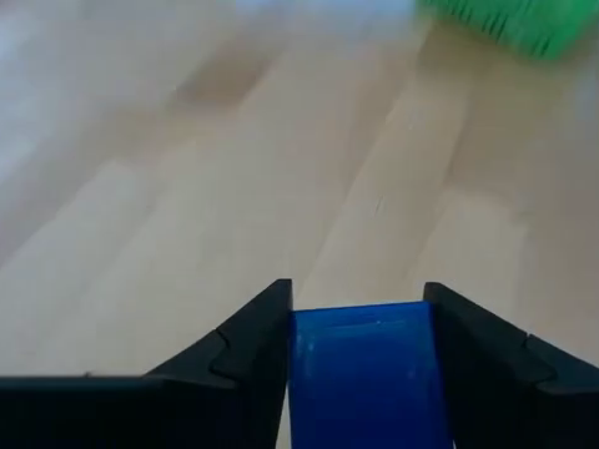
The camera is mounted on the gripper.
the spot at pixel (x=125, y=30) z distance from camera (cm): 32.7
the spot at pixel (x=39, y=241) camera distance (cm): 21.4
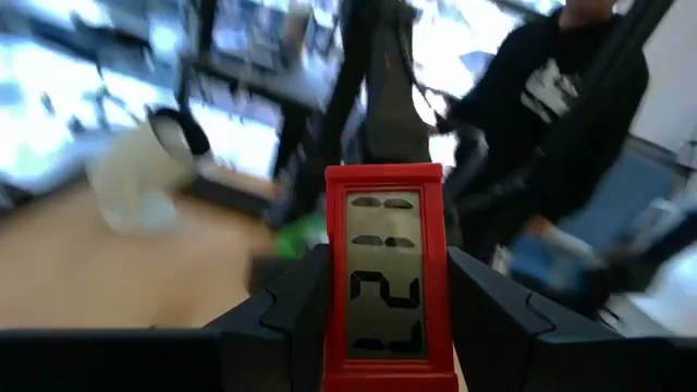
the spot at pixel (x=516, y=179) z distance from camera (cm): 59.2
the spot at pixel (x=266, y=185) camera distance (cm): 77.5
